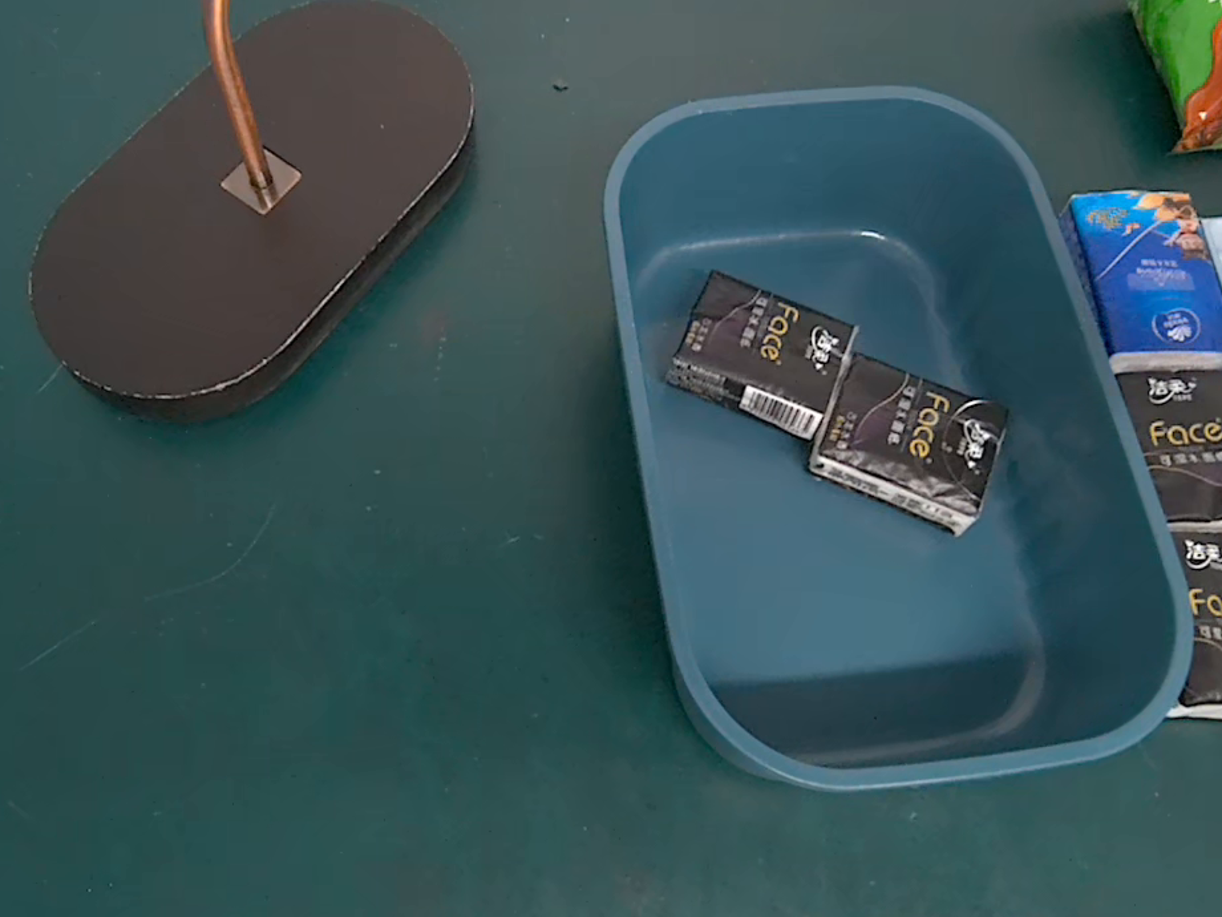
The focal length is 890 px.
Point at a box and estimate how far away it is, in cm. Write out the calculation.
Pixel: (767, 351)
Endpoints: (688, 323), (836, 385)
Apparent size = √((836 - 688)² + (385 - 323)²) = 160 px
True size ≈ 6.1 cm
Distance from the camera = focal length · true size / apparent size = 890 · 6.1 / 160 = 33.9 cm
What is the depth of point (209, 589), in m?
0.33
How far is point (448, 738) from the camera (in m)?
0.32
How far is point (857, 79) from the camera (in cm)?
42.3
